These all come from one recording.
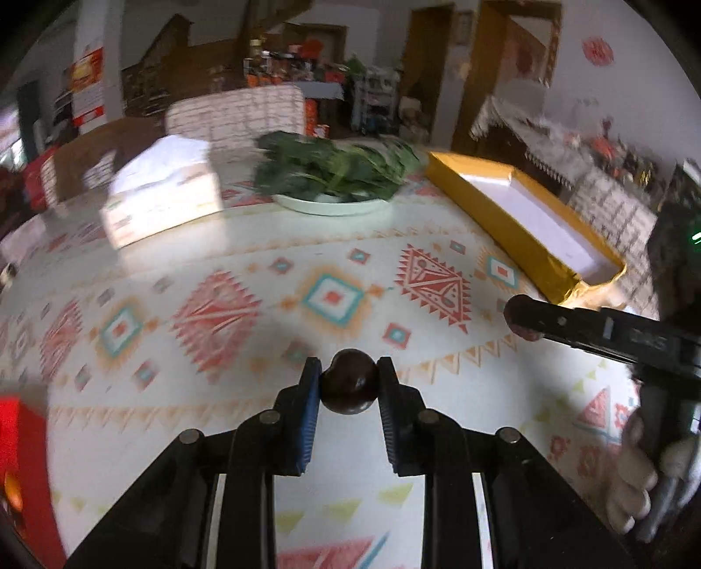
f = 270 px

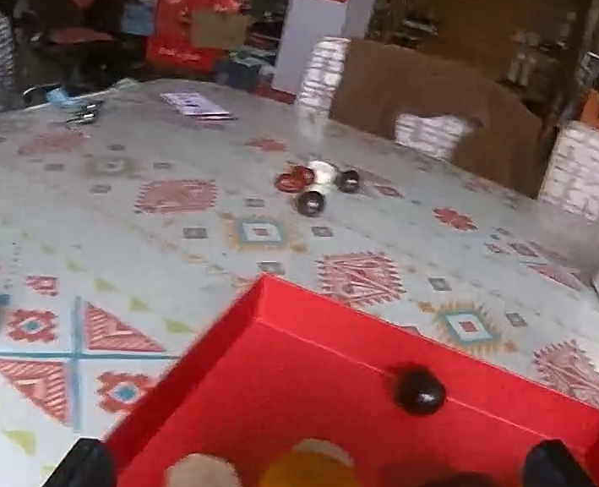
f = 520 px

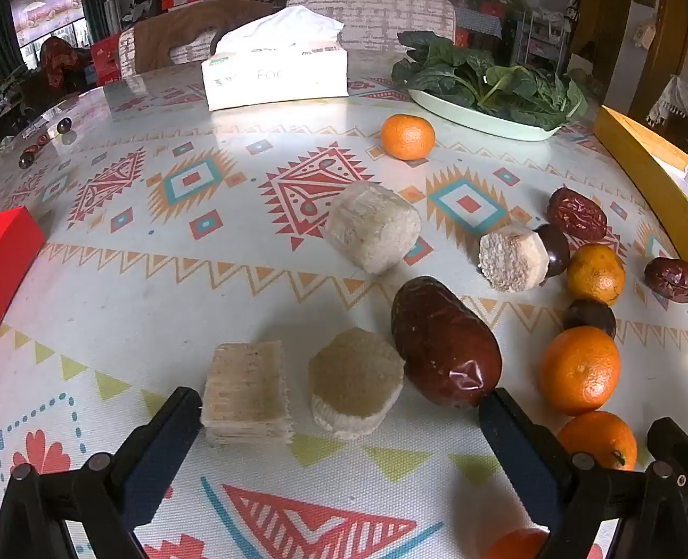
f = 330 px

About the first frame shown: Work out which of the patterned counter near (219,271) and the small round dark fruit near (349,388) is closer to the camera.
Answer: small round dark fruit
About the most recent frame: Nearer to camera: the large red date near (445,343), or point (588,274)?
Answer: large red date near (445,343)
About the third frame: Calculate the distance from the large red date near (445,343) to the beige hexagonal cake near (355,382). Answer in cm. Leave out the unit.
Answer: 3.3
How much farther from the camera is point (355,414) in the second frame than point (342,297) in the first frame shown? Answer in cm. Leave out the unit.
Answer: 5.4
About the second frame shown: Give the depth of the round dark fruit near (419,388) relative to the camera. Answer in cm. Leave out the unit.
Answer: 26.2
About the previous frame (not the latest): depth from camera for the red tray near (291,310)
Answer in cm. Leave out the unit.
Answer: 30.4
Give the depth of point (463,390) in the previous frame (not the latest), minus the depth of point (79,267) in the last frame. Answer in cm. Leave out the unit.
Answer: 12.8
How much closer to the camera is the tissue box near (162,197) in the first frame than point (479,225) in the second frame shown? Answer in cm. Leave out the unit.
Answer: 34.1
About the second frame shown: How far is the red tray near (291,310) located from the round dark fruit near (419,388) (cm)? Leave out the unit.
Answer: 8.8
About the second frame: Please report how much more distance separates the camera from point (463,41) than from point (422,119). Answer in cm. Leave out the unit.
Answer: 255.3
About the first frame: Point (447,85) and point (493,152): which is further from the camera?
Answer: point (447,85)
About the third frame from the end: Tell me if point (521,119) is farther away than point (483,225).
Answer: Yes.
